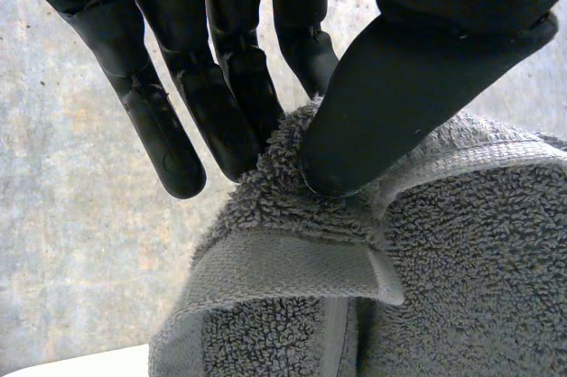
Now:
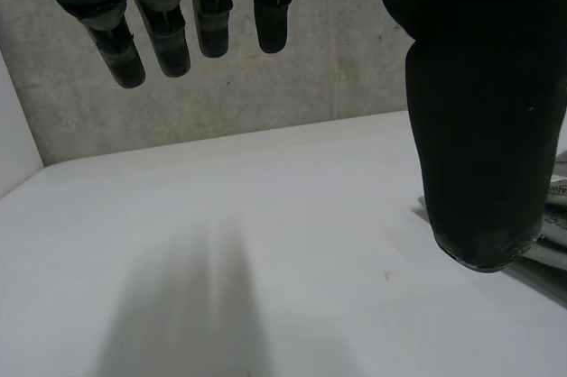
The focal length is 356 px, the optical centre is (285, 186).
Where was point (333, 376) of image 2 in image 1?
out of view
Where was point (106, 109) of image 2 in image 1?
[73, 310]
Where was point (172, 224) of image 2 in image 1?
out of view
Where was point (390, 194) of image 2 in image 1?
out of view
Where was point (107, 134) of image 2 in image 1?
[70, 337]
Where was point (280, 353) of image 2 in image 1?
out of view
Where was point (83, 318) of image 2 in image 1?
out of view
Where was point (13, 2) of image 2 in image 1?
[0, 210]
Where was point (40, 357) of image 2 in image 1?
out of view
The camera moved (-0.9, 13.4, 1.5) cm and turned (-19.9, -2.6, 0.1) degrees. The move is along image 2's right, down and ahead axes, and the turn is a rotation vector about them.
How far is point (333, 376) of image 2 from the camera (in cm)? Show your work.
In image 1: out of view, so can't triangulate
Estimated depth ≈ 17.2 cm
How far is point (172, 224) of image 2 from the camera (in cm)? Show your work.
In image 1: out of view, so can't triangulate
Estimated depth ≈ 35.3 cm
